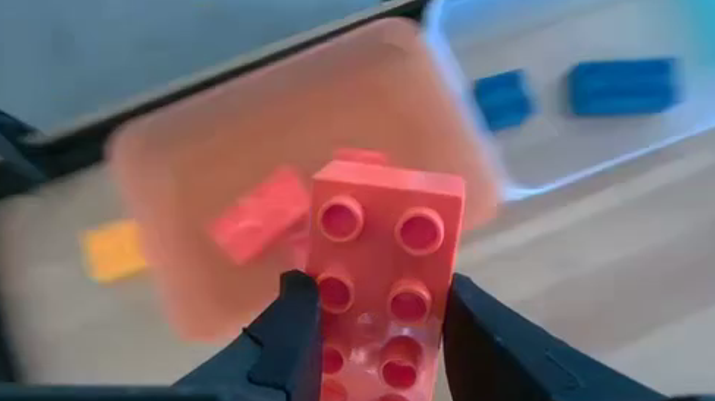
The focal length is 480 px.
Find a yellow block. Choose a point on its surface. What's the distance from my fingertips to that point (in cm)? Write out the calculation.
Where the fingertips would meet: pixel (380, 300), depth ≈ 11.0 cm
Yellow block: pixel (116, 261), depth ≈ 29.3 cm
Ahead = object depth - fingertip depth = 29.3 - 11.0 = 18.3 cm
Right of the fingertips ≈ -14.7 cm
Down from the fingertips ≈ 0.8 cm
Straight-line distance = sqrt(ahead^2 + right^2 + down^2) = sqrt(18.3^2 + (-14.7)^2 + 0.8^2) = 23.5 cm
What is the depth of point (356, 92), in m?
0.322
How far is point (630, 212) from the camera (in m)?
0.315
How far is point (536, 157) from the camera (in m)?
0.320
